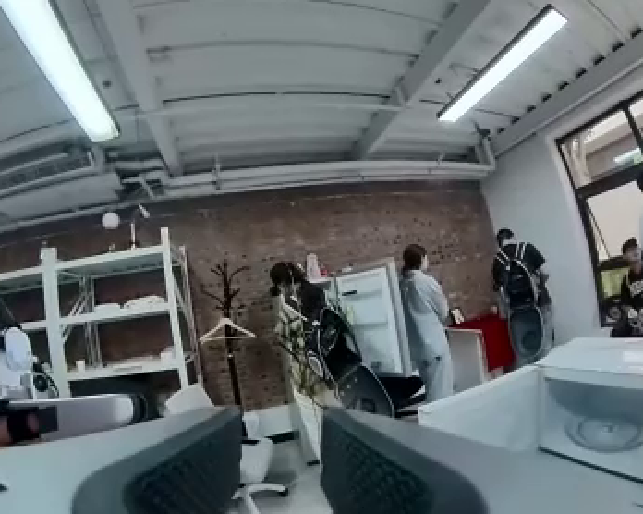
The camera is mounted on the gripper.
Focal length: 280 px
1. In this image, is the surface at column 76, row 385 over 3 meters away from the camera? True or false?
false
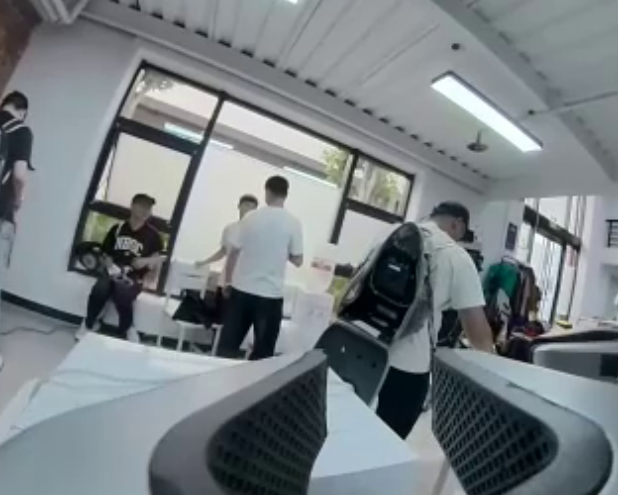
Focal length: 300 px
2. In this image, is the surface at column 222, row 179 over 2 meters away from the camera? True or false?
true
